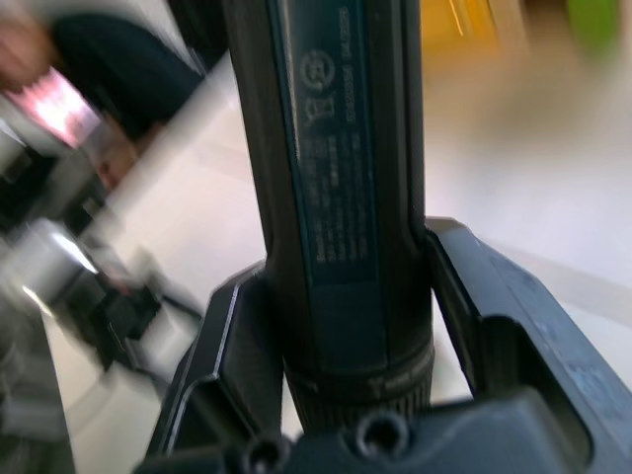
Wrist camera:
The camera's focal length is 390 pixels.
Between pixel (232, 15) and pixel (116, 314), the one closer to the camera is pixel (232, 15).
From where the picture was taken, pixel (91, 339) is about 11 in away.
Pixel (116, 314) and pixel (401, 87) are 12 in apart.
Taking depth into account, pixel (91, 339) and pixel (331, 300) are 11 in apart.
